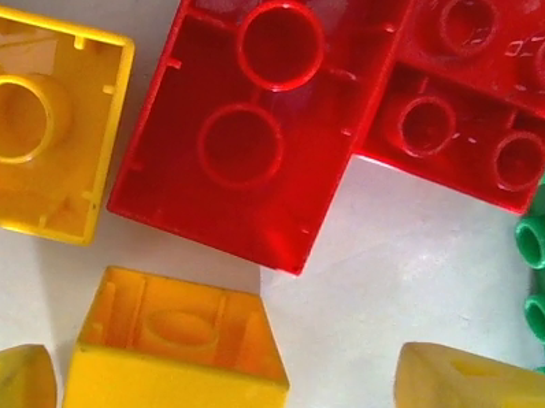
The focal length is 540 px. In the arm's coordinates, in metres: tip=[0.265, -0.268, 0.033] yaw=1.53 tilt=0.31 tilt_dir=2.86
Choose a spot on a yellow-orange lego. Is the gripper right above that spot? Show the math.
Yellow-orange lego: pixel (177, 388)
Where the gripper would land: (224, 372)
Error right in the picture ≈ -0.008 m
Error up in the picture ≈ 0.007 m, after correcting for the viewing angle (in raw pixels, the point is below the landing spot)
Picture right, in the arm's axes = (cos(yaw), sin(yaw)) = (cos(1.53), sin(1.53)) = (0.041, 0.999)
Picture up, in the arm's axes = (-sin(yaw), cos(yaw)) = (-0.999, 0.041)
Move = error right × picture right + error up × picture up = -0.008 × (0.041, 0.999) + 0.007 × (-0.999, 0.041) = (-0.007, -0.008) m
Target = tip + move = (0.265, -0.268) + (-0.007, -0.008) = (0.258, -0.276) m
Length of the move = √((-0.007)² + (-0.008)²) = 0.011 m
Lined up (within 0.02 m)? 0.011 < 0.02, so yes
